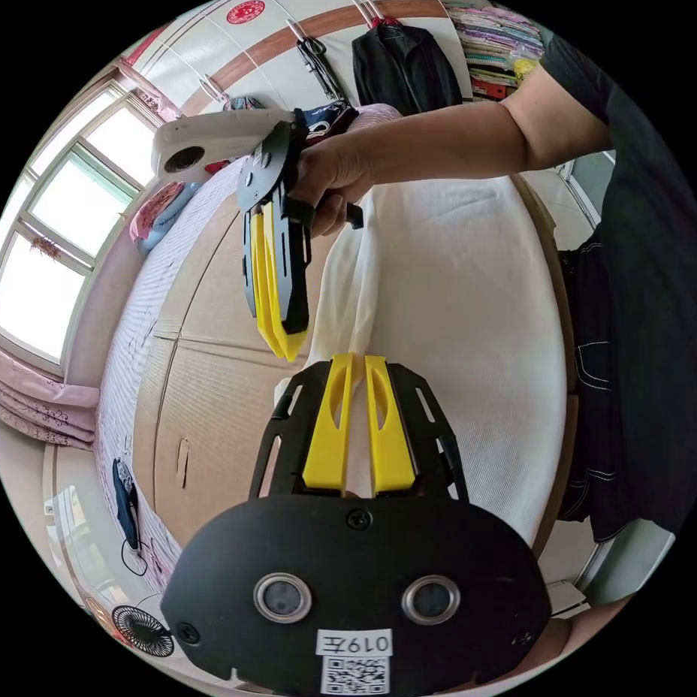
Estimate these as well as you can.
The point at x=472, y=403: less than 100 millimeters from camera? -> no
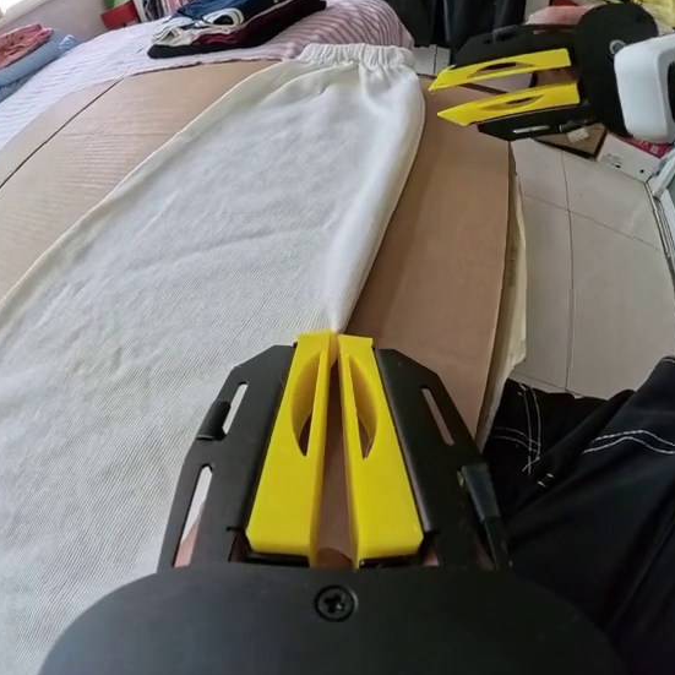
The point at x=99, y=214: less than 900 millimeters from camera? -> yes
